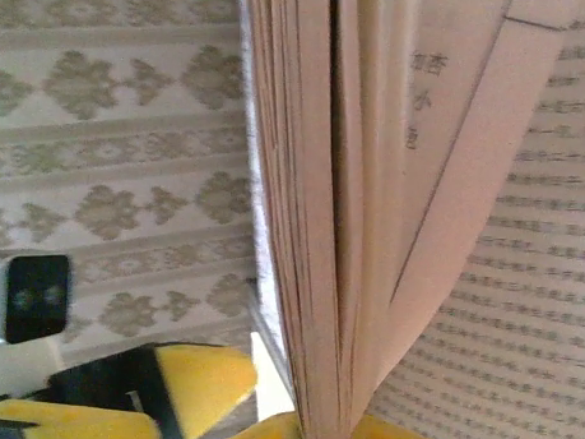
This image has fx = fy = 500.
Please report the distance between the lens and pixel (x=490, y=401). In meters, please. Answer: It's roughly 0.194 m from the lens.
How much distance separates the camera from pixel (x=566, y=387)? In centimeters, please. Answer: Roughly 15.6 cm from the viewpoint.
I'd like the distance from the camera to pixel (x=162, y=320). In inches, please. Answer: 25.9 in.
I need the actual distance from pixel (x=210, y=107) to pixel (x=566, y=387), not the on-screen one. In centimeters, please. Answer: About 49.3 cm apart.
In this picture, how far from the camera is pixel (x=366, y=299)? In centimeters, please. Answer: Roughly 7.7 cm from the viewpoint.
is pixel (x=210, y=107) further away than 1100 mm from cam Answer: no
